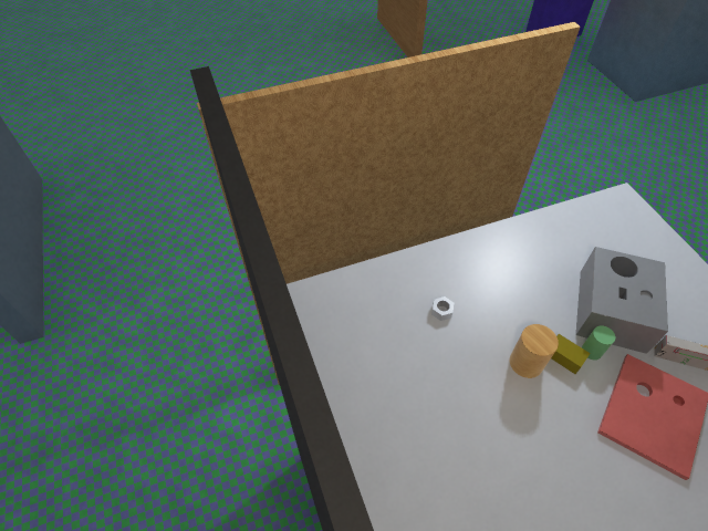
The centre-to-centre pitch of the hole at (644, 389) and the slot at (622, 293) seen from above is 13 centimeters.
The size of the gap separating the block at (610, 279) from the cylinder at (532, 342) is 7 centimeters.
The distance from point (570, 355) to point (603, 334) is 6 centimeters.
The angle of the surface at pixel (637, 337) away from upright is 0 deg.
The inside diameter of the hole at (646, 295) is 2 centimeters.
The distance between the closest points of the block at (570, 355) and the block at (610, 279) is 3 centimeters.
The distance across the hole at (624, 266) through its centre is 4 centimeters.
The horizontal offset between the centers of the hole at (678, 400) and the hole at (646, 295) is 14 centimeters.
